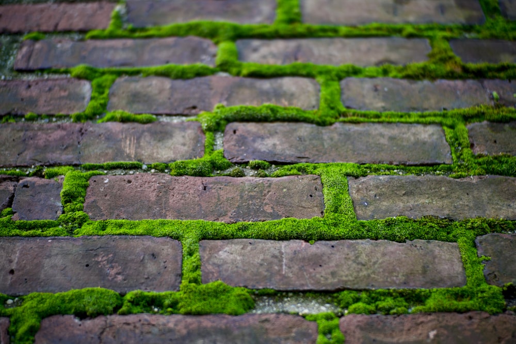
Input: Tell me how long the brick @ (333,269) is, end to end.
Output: about 0.208m
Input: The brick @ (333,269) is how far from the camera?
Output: about 0.518m
